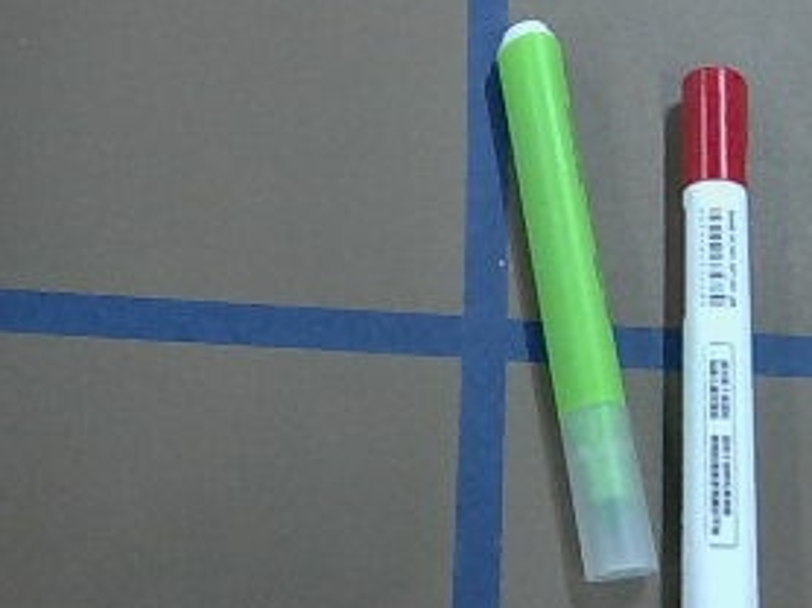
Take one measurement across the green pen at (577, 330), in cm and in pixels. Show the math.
True size ≈ 13.1 cm
Edges: (522, 25), (622, 577)
Size in pixels = sqrt((622 - 522)^2 + (577 - 25)^2) = 561 px
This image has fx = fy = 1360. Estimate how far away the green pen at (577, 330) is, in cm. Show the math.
Distance = focal length * true size / size in pixels = 1360 * 13.1 / 561 = 31.8 cm
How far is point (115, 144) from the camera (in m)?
0.319
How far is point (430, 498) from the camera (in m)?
0.290
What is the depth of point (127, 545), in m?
0.281
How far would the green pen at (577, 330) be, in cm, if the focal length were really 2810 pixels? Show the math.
Distance = focal length * true size / size in pixels = 2810 * 13.1 / 561 = 65.6 cm
